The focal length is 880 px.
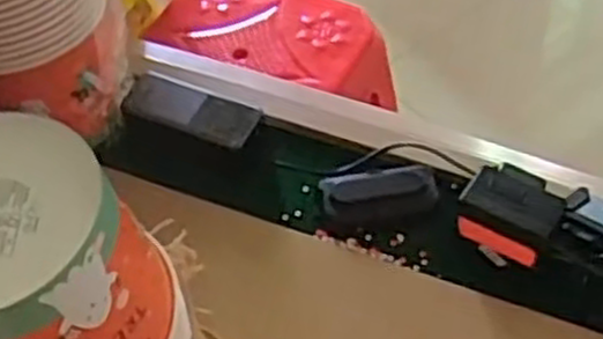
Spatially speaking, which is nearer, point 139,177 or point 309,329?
point 309,329

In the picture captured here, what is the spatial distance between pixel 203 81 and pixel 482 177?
295 millimetres

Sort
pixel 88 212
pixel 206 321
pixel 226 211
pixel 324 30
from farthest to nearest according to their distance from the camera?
1. pixel 324 30
2. pixel 226 211
3. pixel 206 321
4. pixel 88 212

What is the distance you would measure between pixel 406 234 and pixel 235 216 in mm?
151

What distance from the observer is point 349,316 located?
0.722 meters

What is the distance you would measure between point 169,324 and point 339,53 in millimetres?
643

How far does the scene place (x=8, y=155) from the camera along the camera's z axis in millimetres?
494

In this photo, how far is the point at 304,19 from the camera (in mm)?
1190

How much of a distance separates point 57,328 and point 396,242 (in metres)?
0.373

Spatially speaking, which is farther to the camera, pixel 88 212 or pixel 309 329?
pixel 309 329

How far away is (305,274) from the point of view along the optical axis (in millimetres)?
744

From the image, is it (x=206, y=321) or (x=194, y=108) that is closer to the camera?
(x=206, y=321)

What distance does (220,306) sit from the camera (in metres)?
0.722

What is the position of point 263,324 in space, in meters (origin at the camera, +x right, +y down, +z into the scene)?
(-0.031, 0.127, 0.717)

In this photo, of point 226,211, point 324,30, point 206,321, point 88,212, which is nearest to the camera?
point 88,212

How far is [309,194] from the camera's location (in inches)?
31.18

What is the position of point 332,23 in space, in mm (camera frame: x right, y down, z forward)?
(41, -193, 1171)

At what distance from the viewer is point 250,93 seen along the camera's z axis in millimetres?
873

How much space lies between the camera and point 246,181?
31.56 inches

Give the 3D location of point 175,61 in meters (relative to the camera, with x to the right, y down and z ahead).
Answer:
(-0.131, -0.111, 0.910)

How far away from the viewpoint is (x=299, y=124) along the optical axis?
839 millimetres

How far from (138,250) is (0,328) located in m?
0.104

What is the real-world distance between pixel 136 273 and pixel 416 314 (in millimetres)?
286
